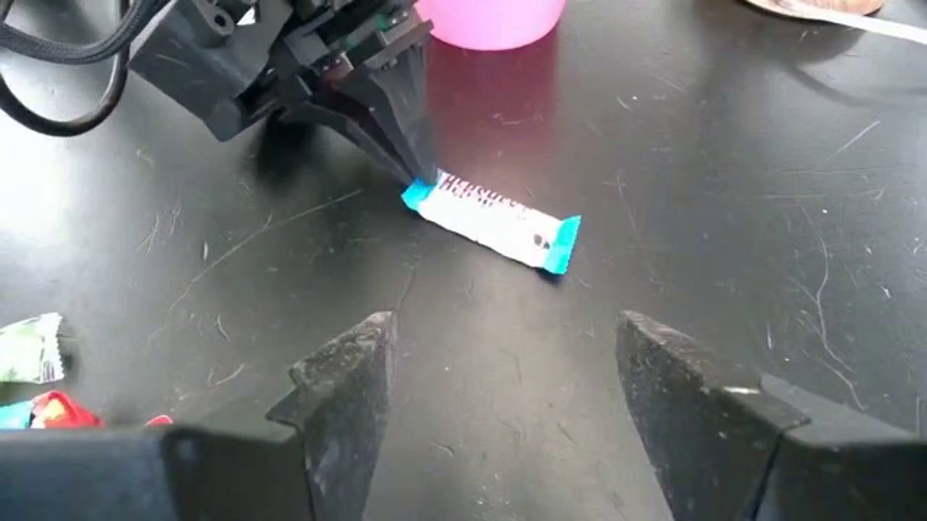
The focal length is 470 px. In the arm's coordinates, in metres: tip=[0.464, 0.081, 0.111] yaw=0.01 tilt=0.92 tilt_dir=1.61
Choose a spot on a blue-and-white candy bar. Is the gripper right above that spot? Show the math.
Blue-and-white candy bar: pixel (493, 222)
Going straight down, the gripper lands at: (495, 435)
Error right in the image ≈ 0.002 m
Error up in the image ≈ 0.109 m
Image right, in the arm's axes = (cos(yaw), sin(yaw)) = (cos(0.01), sin(0.01)) = (1.000, 0.010)
Image up, in the arm's axes = (-sin(yaw), cos(yaw)) = (-0.010, 1.000)
Move = error right × image right + error up × image up = 0.002 × (1.000, 0.010) + 0.109 × (-0.010, 1.000) = (0.001, 0.109) m
Goal = tip + move = (0.464, 0.081) + (0.001, 0.109) = (0.465, 0.190) m
Length of the move = √(0.001² + 0.109²) = 0.109 m
Lined up (within 0.02 m)? 0.109 ≥ 0.02, so no
